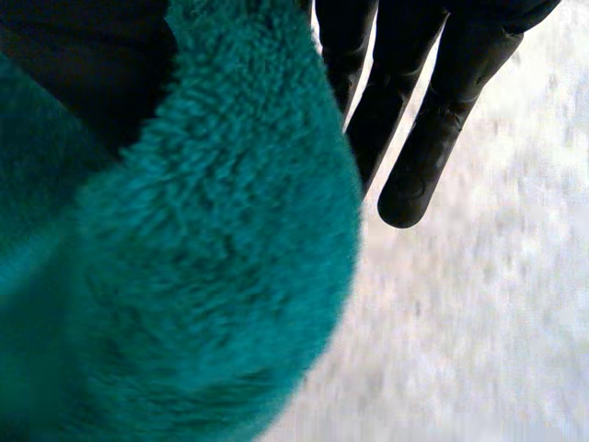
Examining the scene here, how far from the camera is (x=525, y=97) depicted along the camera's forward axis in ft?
1.682

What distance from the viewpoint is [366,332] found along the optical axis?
46.8 cm

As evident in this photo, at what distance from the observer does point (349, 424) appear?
44.1 cm

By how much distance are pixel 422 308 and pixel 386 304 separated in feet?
0.155

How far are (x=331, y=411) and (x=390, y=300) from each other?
0.156 metres

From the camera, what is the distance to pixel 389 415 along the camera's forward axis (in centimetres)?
44.5

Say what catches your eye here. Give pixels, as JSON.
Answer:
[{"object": "fluffy green cloth", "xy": [203, 277]}]

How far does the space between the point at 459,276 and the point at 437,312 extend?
5.7 centimetres

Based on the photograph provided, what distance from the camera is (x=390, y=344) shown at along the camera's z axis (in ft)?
1.517

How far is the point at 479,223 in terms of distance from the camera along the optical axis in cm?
48.9

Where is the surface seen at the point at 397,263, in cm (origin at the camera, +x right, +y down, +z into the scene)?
(14.0, 6.1, 48.2)

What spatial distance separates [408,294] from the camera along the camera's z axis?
0.477m

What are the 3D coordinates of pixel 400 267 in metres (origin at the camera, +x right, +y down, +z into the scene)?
(0.145, 0.066, 0.481)

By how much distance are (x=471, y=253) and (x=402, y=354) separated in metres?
0.162

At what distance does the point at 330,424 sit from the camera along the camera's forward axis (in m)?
0.439
